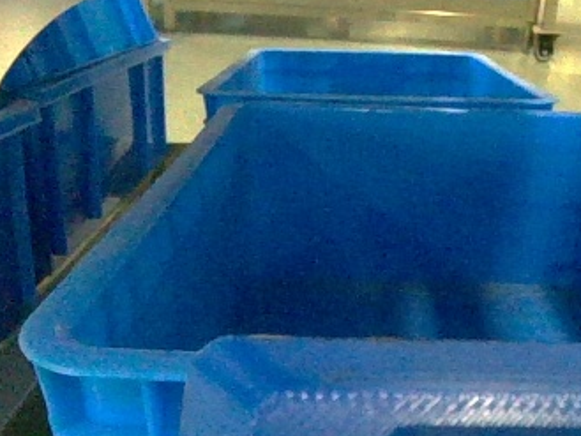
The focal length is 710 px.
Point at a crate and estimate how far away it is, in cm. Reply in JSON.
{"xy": [297, 76], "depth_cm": 101.6}
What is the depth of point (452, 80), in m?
1.017
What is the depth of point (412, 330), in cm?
56.9
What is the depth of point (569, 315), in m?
0.587
